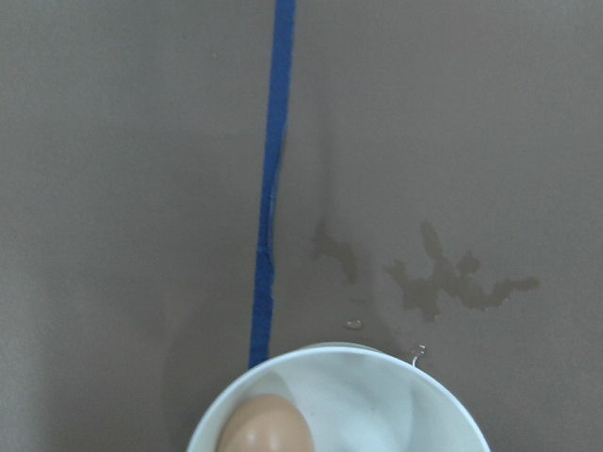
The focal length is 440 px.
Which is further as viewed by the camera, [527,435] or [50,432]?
[50,432]

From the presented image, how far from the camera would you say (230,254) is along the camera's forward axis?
0.212 meters

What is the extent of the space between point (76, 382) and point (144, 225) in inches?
3.47

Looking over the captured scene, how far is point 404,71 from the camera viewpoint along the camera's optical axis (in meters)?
0.202

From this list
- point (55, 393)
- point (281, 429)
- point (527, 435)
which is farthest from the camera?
point (55, 393)

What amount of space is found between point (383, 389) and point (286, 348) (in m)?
0.049

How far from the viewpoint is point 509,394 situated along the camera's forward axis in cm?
20.1

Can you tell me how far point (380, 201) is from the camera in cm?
20.4

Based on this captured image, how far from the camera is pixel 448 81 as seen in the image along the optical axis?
20.0 centimetres

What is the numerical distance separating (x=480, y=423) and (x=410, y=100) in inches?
6.03

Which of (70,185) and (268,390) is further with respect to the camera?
(70,185)

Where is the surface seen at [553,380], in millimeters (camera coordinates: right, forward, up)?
(115, 199, -70)

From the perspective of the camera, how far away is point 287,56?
0.207 m

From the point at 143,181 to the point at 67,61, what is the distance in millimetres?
71

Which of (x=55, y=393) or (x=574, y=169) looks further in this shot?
(x=55, y=393)

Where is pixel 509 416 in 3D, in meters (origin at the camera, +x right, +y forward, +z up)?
(0.096, 0.201, -0.087)

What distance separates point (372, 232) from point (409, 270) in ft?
0.081

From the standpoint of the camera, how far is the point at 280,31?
0.678 feet

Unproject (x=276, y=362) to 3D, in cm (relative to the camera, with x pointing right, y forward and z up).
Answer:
(-0.9, 16.1, -4.9)

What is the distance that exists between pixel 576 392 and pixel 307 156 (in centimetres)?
16.3

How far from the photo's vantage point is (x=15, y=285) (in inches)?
8.79

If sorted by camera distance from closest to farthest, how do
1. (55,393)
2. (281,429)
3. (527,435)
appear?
(281,429) < (527,435) < (55,393)

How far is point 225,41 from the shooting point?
0.209m
